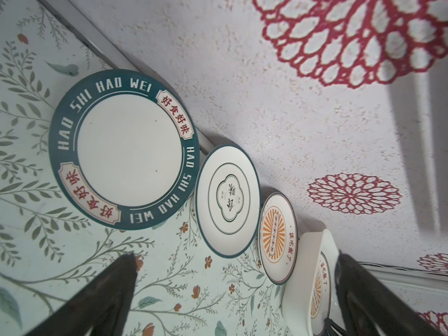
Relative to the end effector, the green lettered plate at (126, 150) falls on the left.
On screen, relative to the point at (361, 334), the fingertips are higher.
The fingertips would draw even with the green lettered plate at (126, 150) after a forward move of 17.3 cm.
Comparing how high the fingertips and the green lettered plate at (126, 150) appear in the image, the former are lower.
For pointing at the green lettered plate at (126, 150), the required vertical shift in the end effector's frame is down.
